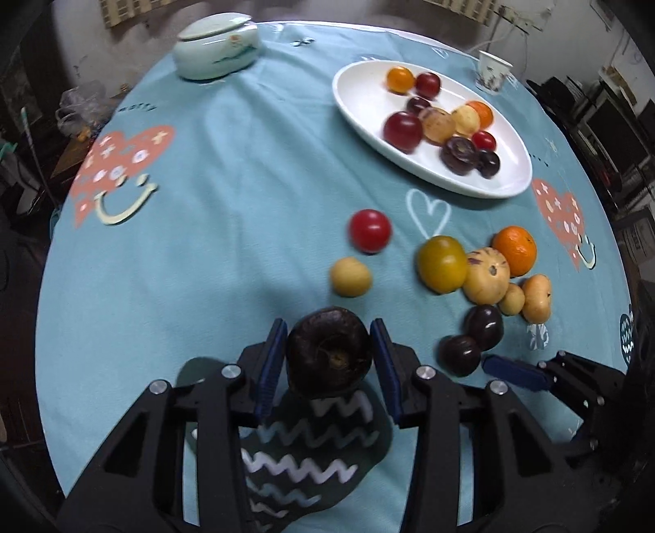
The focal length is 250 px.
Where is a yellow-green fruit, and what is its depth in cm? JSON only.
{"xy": [442, 263], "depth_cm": 15.5}
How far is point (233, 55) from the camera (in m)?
0.232
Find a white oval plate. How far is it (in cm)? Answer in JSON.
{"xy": [360, 94], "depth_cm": 25.0}
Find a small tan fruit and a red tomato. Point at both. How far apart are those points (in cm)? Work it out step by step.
Small tan fruit: pixel (350, 276), depth ≈ 15.5 cm
Red tomato: pixel (369, 231), depth ≈ 16.6 cm
Offset across the image ≈ 3.3 cm
Depth offset = 16.6 − 15.5 = 1.1 cm
Distance = √(offset across the image² + depth offset²) = √(3.3² + 1.1²) = 3.5 cm
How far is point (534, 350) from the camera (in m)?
0.164
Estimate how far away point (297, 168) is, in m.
0.202
